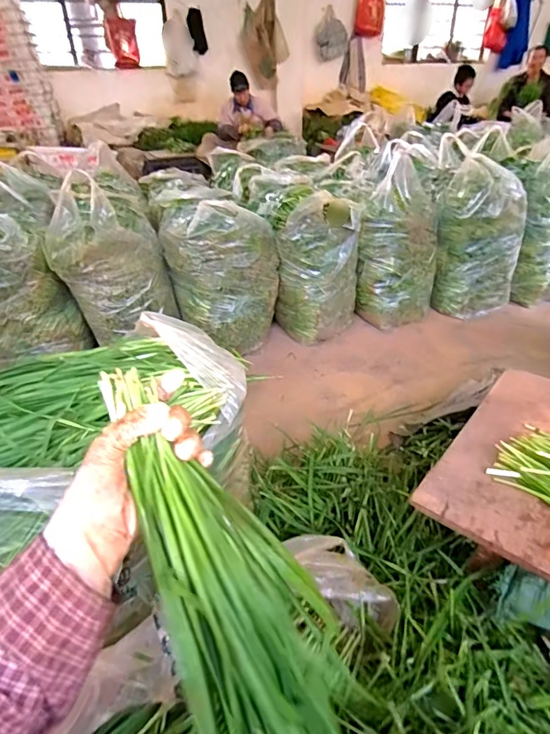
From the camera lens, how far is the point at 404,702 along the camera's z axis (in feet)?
1.821

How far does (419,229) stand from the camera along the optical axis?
1.555 meters

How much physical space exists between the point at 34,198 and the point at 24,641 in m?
1.709

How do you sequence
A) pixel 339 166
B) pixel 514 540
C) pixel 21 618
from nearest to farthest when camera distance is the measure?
pixel 21 618 → pixel 514 540 → pixel 339 166

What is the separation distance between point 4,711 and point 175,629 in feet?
0.368

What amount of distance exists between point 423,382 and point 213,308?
0.726m

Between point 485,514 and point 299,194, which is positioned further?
point 299,194

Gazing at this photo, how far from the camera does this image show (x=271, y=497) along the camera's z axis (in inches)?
32.58

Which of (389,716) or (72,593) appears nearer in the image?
(72,593)

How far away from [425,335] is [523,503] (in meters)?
1.158

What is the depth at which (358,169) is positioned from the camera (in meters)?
1.888

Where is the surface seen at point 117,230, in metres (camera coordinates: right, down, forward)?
(-0.462, -0.400, 1.274)

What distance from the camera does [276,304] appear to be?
1.571m

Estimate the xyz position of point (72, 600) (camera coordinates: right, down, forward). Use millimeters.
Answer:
(-138, 159, 296)

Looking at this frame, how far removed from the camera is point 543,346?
1.534 m

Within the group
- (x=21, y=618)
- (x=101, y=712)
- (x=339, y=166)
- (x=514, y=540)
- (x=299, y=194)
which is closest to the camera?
(x=21, y=618)

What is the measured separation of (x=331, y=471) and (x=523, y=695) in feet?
1.427

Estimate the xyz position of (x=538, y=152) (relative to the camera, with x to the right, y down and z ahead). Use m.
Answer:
(1.186, -0.965, 1.955)

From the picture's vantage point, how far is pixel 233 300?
144.6cm

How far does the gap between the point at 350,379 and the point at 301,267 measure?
0.406 m

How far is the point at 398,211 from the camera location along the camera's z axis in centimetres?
149.0

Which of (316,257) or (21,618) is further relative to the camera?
(316,257)

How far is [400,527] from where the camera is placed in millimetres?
828
